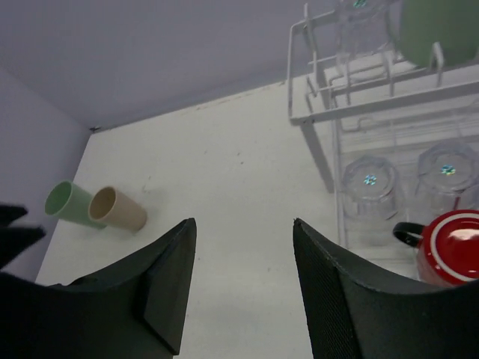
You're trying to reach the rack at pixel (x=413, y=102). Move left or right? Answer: Right
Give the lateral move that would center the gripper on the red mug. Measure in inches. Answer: Right: 8.0 inches
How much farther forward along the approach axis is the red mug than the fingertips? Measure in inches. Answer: 2.3 inches
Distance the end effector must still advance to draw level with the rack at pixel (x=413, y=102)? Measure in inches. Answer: 5.4 inches
